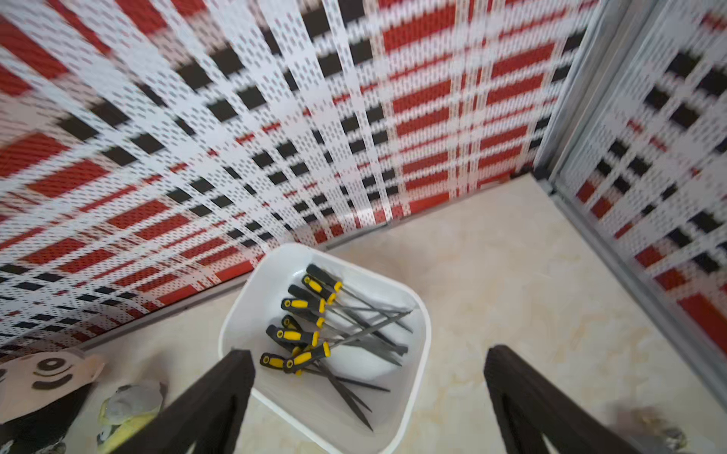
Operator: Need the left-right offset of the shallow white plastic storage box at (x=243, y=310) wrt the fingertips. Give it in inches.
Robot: 6.6 in left
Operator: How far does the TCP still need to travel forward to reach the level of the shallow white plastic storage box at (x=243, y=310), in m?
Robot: 0.197 m
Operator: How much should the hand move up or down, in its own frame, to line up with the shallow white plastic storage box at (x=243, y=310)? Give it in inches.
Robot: 6.5 in down
